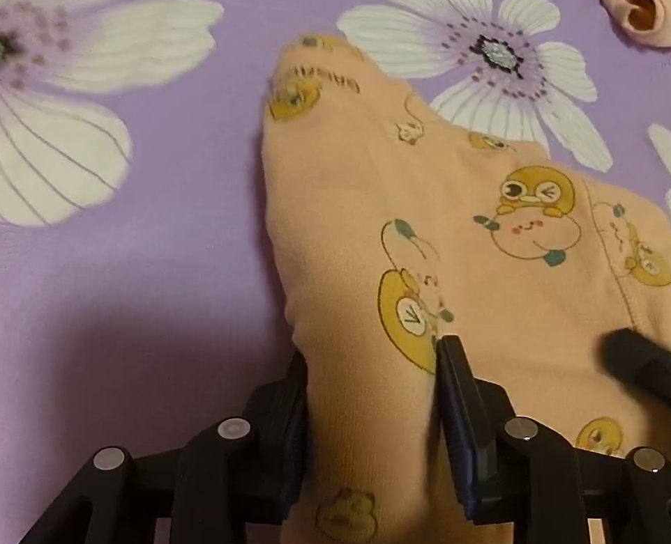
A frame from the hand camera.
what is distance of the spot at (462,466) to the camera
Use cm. Approx. 7.5 cm.
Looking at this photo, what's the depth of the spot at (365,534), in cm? Approx. 8.2 cm.
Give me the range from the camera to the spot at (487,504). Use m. Approx. 0.066 m.
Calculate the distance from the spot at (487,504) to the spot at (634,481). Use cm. Approx. 2.8 cm.
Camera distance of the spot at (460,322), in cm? Approx. 14.3 cm.
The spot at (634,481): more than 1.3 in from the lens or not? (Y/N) Y.
